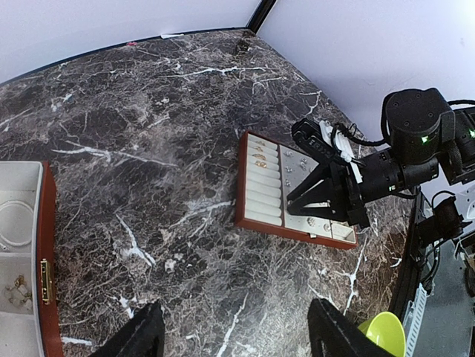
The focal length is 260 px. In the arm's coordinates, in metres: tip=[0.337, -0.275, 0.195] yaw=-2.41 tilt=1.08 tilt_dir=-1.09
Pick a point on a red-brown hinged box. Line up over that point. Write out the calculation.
Red-brown hinged box: pixel (28, 310)
Going straight down, the gripper lands at: (162, 323)
Error right in the image ≈ -0.139 m
Error up in the image ≈ -0.016 m, after correcting for the viewing angle (in raw pixels, the point is above the landing spot)
Image right, in the arm's axes = (cos(yaw), sin(yaw)) = (cos(-2.41), sin(-2.41)) = (-0.744, -0.668)
Image up, in the arm's axes = (-sin(yaw), cos(yaw)) = (0.668, -0.744)
Move = error right * image right + error up * image up = -0.139 * (-0.744, -0.668) + (-0.016) * (0.668, -0.744) = (0.093, 0.105) m
Goal = tip + move = (0.337, -0.275) + (0.093, 0.105) = (0.430, -0.170) m
Length of the move = sqrt(0.093^2 + 0.105^2) = 0.140 m
Lined up before moving (within 0.02 m)? 0.140 >= 0.02, so no
